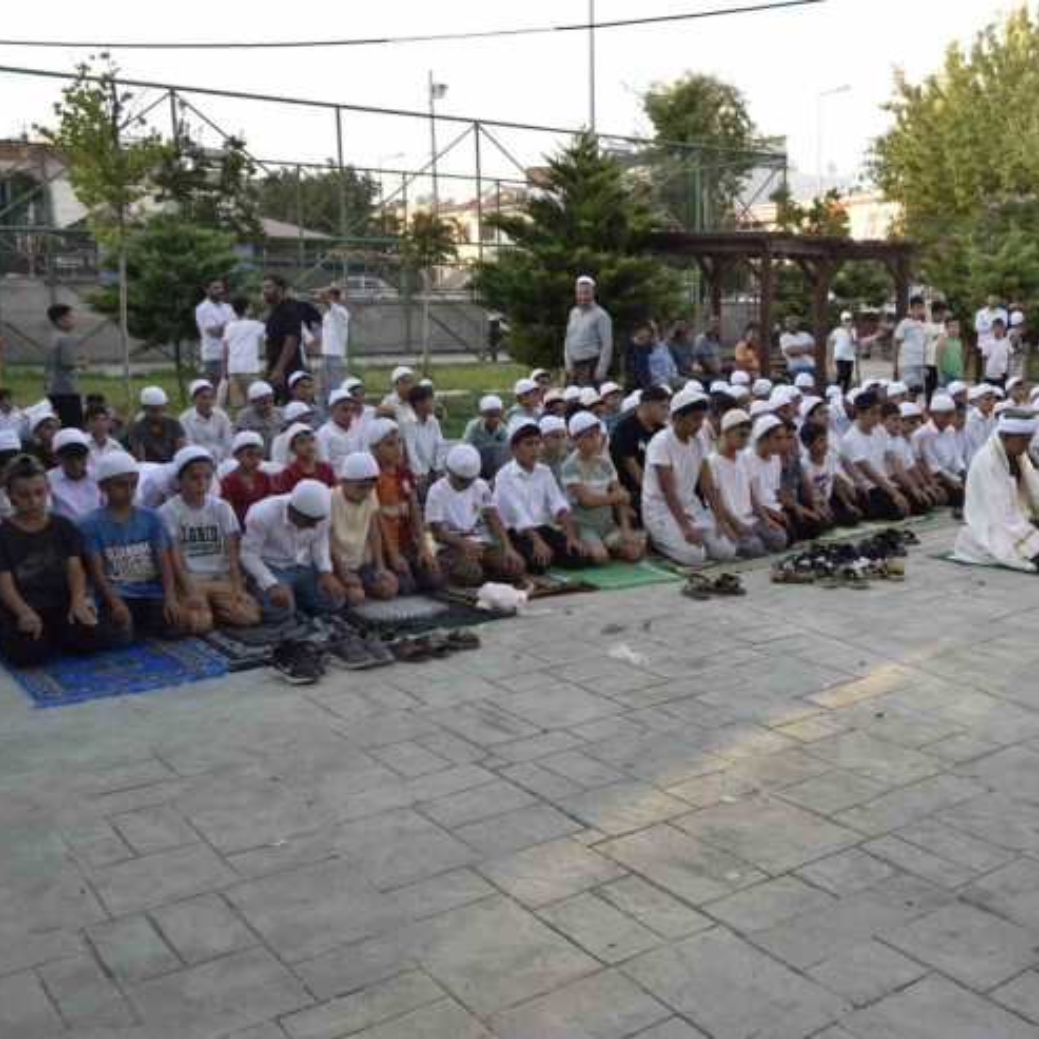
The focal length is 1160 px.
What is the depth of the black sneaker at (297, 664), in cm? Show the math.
Edges: (270, 661), (322, 661)
Actual size across the line of sight ≈ 26.3 cm
Apparent size = 322 - 270 = 52 px
Distance = focal length × actual size / apparent size = 1160 × 26.3 / 52 = 586.7 cm
